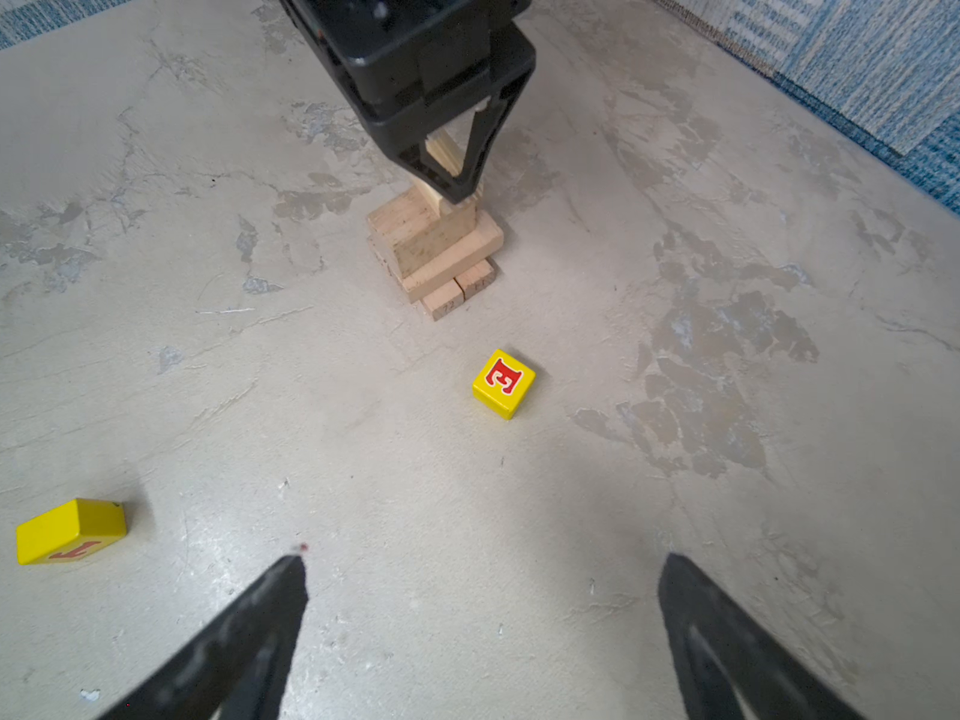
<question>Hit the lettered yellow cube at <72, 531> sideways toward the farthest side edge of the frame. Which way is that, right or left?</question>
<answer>Right.</answer>
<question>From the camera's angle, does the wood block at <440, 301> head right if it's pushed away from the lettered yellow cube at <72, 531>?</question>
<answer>Yes.</answer>
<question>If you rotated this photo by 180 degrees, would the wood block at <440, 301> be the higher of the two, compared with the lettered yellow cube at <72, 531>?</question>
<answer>No.</answer>
